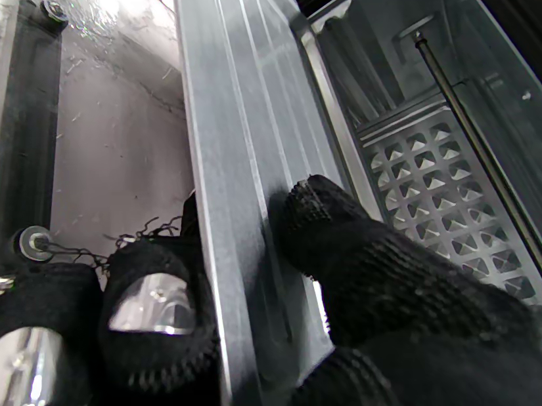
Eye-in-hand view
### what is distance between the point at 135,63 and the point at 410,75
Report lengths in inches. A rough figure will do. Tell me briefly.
Around 9in.

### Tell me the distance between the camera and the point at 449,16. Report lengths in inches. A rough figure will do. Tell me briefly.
Its depth is about 10in.

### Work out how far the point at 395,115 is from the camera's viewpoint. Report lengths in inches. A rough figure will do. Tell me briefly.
The camera is 14in from the point at 395,115.

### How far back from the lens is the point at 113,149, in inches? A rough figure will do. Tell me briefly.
Depth: 7in.

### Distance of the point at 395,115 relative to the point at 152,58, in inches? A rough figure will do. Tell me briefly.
About 9in, straight-line.

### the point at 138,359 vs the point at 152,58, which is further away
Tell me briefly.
I think the point at 152,58.

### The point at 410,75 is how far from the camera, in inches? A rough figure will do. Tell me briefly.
Somewhere near 13in.

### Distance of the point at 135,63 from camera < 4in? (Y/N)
N

